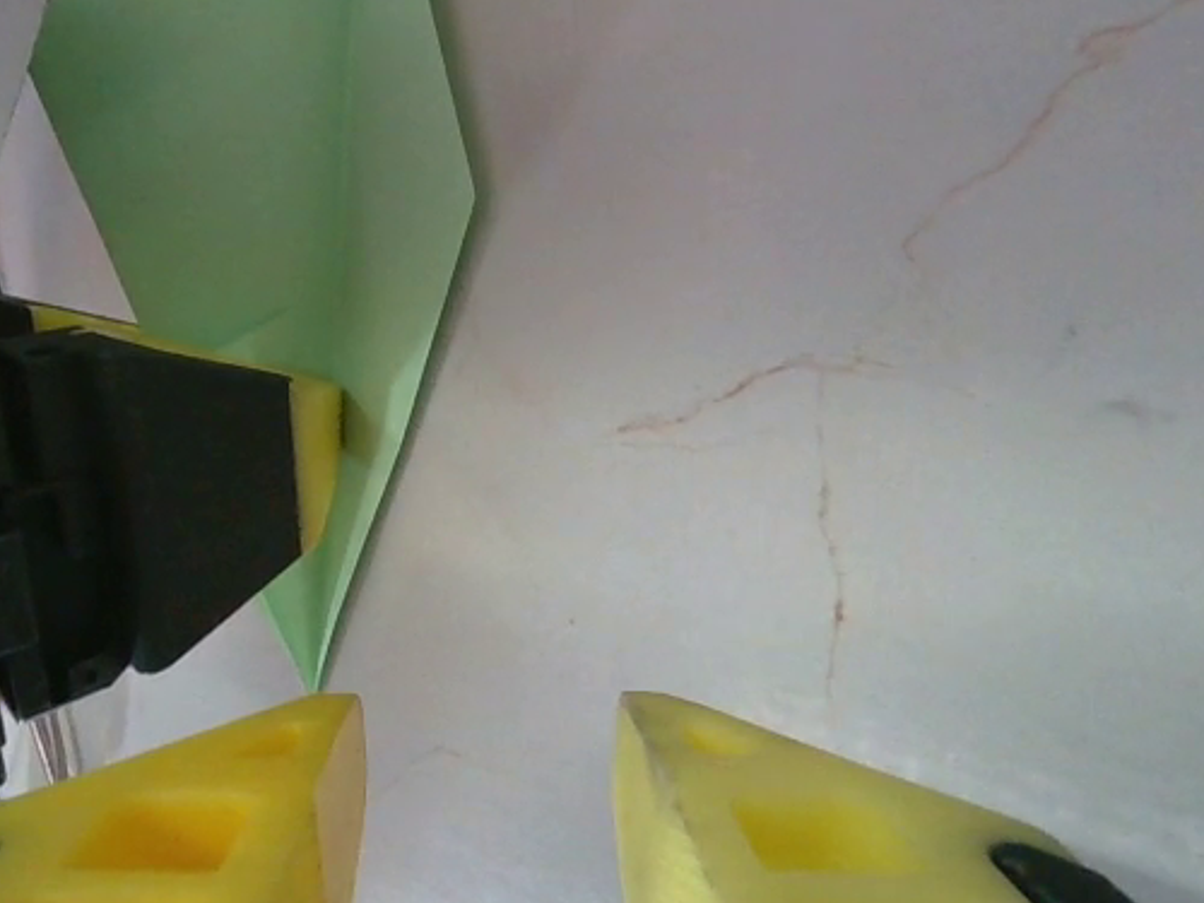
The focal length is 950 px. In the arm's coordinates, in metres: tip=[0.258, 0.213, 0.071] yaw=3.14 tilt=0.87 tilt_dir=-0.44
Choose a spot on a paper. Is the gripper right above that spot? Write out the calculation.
Paper: pixel (237, 66)
Where the gripper would land: (799, 599)
Offset right in the image ≈ -0.127 m
Offset up in the image ≈ 0.090 m
Image right, in the arm's axes = (cos(yaw), sin(yaw)) = (cos(3.14), sin(3.14)) = (-1.000, 0.002)
Image up, in the arm's axes = (-sin(yaw), cos(yaw)) = (-0.002, -1.000)
Move = offset right × image right + offset up × image up = -0.127 × (-1.000, 0.002) + 0.090 × (-0.002, -1.000) = (0.127, -0.090) m
Goal = tip + move = (0.258, 0.213) + (0.127, -0.090) = (0.385, 0.123) m
Distance to move = √(0.127² + (-0.090)²) = 0.156 m
Lined up (within 0.02 m)? 0.156 ≥ 0.02, so no
